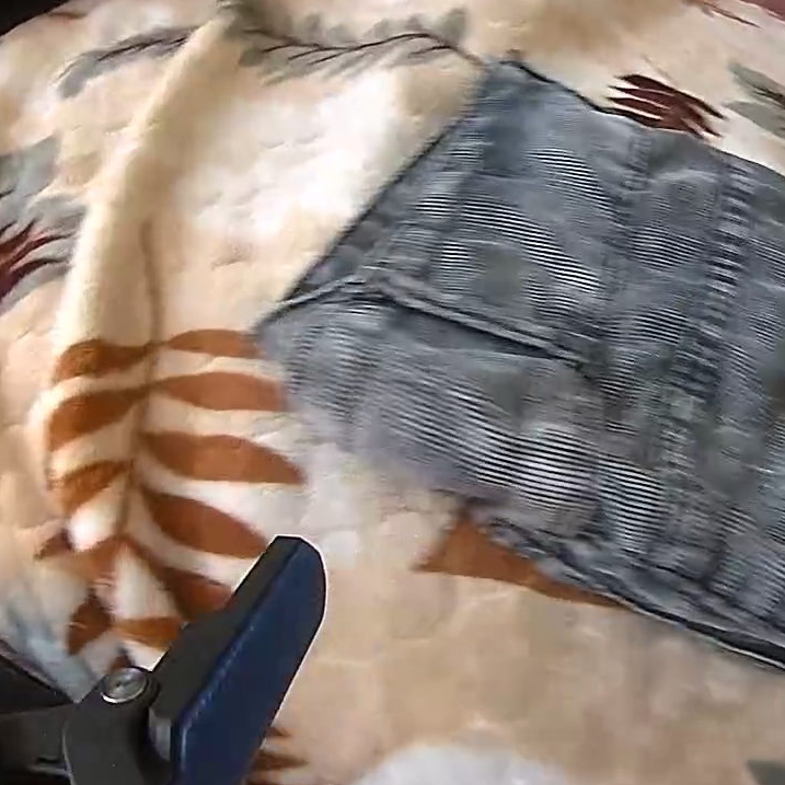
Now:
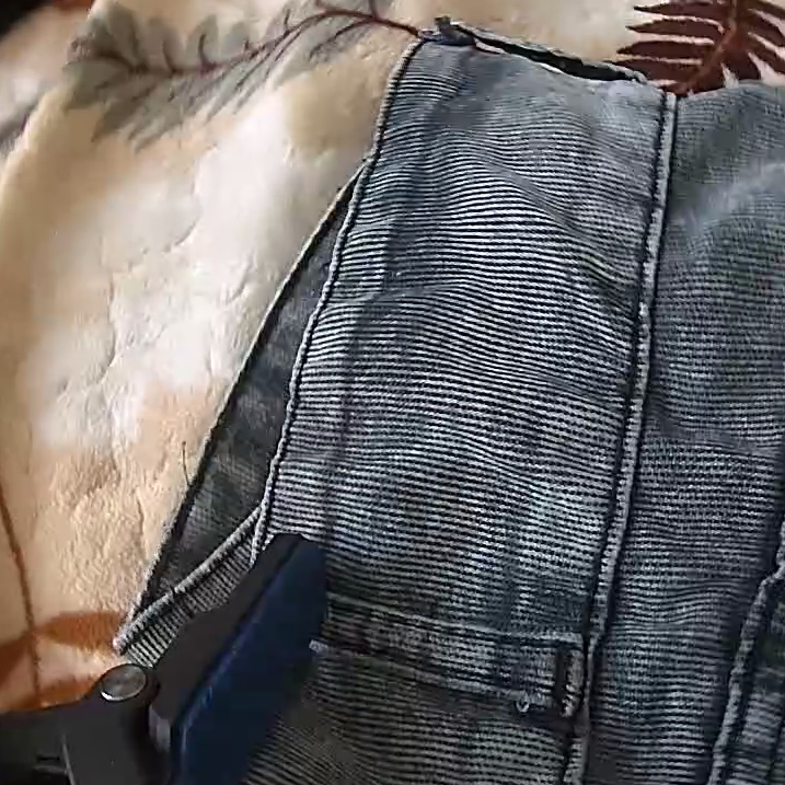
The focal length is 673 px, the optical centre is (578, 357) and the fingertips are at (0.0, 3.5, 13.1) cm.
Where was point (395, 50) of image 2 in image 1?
[469, 69]
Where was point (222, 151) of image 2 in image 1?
[339, 99]
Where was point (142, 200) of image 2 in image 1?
[276, 112]
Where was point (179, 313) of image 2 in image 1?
[309, 178]
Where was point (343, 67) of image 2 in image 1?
[430, 70]
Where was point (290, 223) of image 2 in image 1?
[394, 145]
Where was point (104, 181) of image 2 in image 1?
[245, 93]
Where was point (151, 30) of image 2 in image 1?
[275, 8]
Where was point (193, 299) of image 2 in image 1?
[320, 172]
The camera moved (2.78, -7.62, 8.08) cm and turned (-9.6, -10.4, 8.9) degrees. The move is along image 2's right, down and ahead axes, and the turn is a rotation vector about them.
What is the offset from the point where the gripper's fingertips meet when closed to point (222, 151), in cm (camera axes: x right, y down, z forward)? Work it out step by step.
Same point in image 1: (339, 99)
Lens distortion: noticeable, but triangulation still works here
Corrected for the turn = (339, 99) rotated by (9.6, 10.4, -8.9) degrees = (411, 11)
Shift in x = 411 - 222 = 189 px
Pixels from centre = 411 - 578 = -167 px
Depth = (focal length * move right - pixels from centre * move ahead) / shift = (673 * 2.78 - (-167) * 8.08) / 189 = (1870.94 - (-1349.36)) / 189 = 3220.3 / 189 = 17.0 cm
Right of the camera ≈ -10.4 cm
Down from the camera ≈ -6.0 cm
Offset = (right, down, depth) - fingertips = (-10.4, -6.0, 17.0) - (0.0, 3.5, 13.1) = (-10.4, -9.5, 3.9) cm
Is that point where the fingertips would close? no
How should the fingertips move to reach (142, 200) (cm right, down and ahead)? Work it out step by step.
Same point in image 1: (276, 112)
Lens distortion: too large to triangulate
Depth ≈ 15.4 cm
Right of the camera ≈ -12.0 cm
Down from the camera ≈ -4.3 cm
Offset = (right, down, depth) - fingertips = (-12.0, -4.3, 15.4) - (0.0, 3.5, 13.1) = (-12.0, -7.8, 2.3) cm
Is that point where the fingertips would close? no
